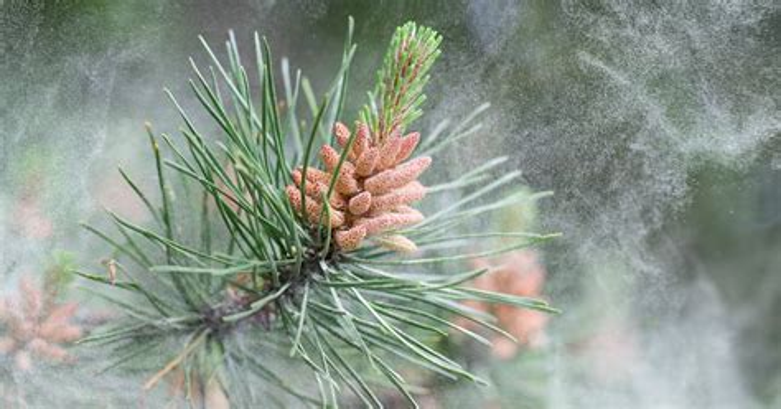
Comparing the bright green new growth at (402, 79) with the spot at (638, 99), the nearer to the camera is the bright green new growth at (402, 79).
Between the spot at (104, 79) and the male pollen cone at (363, 188), the greater distance from the camera belongs to the spot at (104, 79).
The camera is separated from the spot at (5, 83) by 476 mm.
Relative to the camera, the spot at (310, 274) sits at a depth of 445 mm.
Taking depth into account, the spot at (638, 99) and the male pollen cone at (363, 188) are 145 mm apart.
